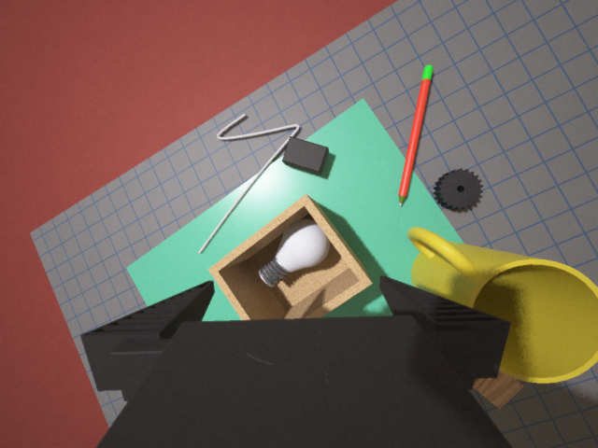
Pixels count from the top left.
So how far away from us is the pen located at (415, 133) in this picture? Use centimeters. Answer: about 23.5 cm
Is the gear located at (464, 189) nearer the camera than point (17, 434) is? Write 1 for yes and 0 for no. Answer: 1
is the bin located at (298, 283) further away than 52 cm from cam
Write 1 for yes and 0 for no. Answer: 0
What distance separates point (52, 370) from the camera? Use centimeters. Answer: about 129.5 cm
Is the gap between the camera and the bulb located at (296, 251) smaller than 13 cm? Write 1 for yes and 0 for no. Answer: 0
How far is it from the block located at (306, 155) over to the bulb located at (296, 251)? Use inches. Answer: about 4.0 in
